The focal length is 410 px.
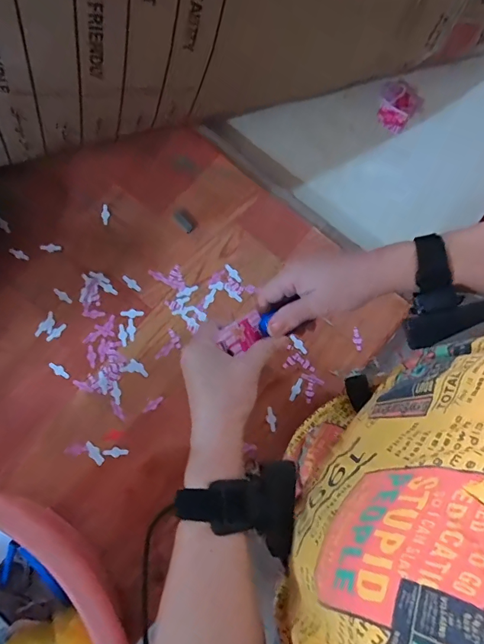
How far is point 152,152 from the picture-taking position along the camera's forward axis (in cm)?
61.4

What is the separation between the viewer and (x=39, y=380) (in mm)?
551

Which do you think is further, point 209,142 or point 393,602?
point 209,142

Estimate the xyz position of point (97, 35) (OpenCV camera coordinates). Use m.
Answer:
(-0.141, -0.279, 0.400)

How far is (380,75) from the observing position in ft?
2.081

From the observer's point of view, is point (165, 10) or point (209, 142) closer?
point (165, 10)

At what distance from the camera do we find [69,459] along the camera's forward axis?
1.701 feet

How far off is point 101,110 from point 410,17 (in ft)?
1.370

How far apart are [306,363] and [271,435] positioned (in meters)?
0.104

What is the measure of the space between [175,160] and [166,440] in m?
0.400

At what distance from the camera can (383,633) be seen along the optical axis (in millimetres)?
173

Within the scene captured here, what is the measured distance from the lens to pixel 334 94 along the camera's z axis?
643mm

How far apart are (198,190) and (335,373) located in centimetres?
32.5

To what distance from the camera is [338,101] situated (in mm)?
652

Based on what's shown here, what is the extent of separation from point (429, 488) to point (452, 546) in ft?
0.108

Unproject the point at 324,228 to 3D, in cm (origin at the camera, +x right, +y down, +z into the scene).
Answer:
(11.9, -13.5, 59.5)

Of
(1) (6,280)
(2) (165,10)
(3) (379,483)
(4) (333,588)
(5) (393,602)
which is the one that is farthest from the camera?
(1) (6,280)

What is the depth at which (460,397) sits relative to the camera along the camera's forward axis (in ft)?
0.847

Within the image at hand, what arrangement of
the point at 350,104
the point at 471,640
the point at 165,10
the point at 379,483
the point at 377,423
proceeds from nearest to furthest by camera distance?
the point at 471,640, the point at 379,483, the point at 377,423, the point at 165,10, the point at 350,104

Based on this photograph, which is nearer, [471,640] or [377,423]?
[471,640]

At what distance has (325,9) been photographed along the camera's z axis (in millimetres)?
478

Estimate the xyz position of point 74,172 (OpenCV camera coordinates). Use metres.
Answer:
(-0.254, -0.227, 0.623)

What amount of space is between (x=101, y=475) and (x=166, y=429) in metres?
0.097
